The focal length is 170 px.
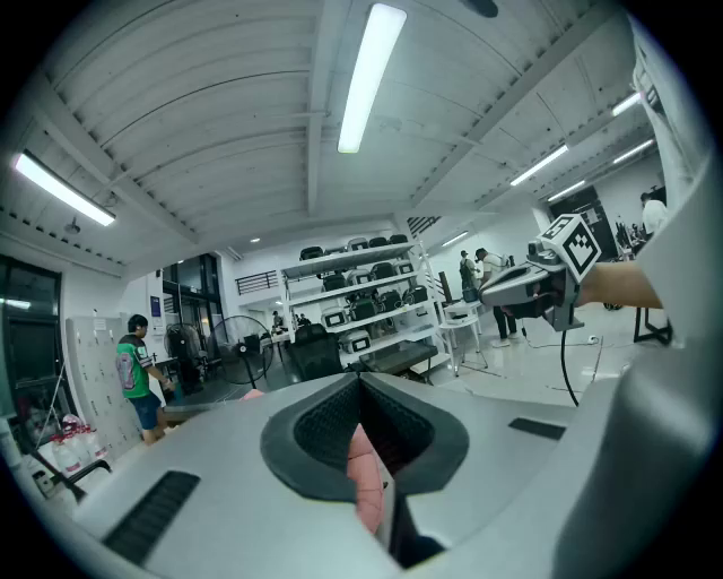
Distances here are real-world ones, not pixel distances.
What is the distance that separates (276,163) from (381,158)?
49.02 inches

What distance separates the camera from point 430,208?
3108 mm

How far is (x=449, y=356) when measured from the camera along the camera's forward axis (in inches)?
83.96

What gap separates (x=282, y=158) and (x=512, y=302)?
83.56 inches

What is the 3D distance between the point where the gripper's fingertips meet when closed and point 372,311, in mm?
2013

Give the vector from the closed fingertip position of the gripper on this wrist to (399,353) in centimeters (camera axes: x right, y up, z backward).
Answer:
(39.1, -56.5, -145.9)

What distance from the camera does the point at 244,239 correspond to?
2.271 m

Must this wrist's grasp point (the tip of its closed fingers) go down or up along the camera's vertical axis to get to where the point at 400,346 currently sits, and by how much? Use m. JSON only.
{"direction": "down", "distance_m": 0.564}

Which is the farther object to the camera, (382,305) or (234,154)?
(382,305)

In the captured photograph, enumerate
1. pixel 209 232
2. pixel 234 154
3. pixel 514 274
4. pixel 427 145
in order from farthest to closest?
pixel 209 232 > pixel 427 145 > pixel 234 154 > pixel 514 274

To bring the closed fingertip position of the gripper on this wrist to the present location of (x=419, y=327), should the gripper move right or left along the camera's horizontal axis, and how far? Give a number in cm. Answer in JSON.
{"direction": "right", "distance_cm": 86.1}

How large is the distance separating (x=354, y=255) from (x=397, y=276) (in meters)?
0.604

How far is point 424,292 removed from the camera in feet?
7.418

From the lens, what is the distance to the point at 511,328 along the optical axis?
2222 millimetres

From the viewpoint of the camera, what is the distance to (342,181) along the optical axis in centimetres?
207.8

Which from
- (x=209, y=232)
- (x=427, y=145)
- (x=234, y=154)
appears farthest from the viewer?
(x=209, y=232)

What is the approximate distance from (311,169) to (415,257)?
73.93 inches

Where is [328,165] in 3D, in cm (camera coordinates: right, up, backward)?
(-35.7, 148.0, -174.1)

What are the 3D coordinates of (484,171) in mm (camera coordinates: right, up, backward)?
(2238, 2114, -2244)

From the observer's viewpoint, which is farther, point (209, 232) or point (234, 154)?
point (209, 232)

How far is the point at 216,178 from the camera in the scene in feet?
4.279

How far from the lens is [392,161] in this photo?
1876mm

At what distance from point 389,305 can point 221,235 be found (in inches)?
105.07

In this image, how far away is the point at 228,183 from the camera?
1.459 meters

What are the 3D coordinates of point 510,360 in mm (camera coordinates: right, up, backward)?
(1931, -896, -1643)

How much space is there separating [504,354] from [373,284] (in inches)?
81.95

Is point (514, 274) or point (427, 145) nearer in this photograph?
point (514, 274)
